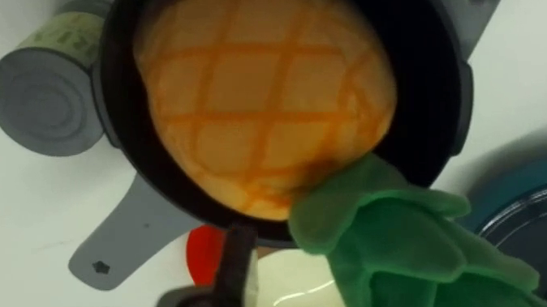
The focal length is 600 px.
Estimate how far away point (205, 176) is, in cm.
18.3
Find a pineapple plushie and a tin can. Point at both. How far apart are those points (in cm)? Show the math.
Pineapple plushie: at (264, 82), depth ~ 16.7 cm
Tin can: at (45, 97), depth ~ 21.3 cm
Offset in the image plane ~ 8.1 cm
Depth offset = 21.3 - 16.7 = 4.6 cm
Total distance = sqrt(offset in the image plane**2 + depth offset**2) = sqrt(8.1**2 + 4.6**2) = 9.3 cm
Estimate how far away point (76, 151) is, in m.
0.225
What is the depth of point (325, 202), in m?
0.177
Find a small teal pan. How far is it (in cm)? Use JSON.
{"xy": [539, 183], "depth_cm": 26.6}
